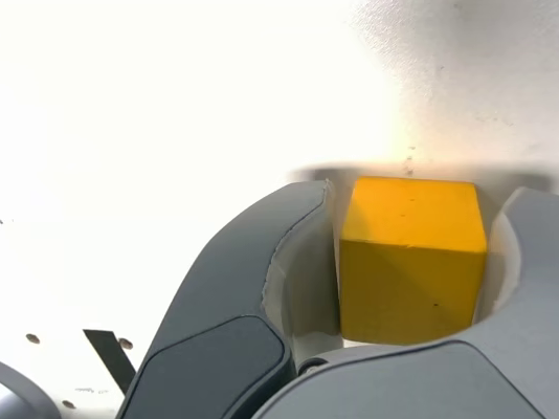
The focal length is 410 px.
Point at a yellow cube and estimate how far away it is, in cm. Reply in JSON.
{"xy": [411, 259], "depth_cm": 11.2}
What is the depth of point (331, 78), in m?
0.129
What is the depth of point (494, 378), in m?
0.058
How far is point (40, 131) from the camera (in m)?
0.160
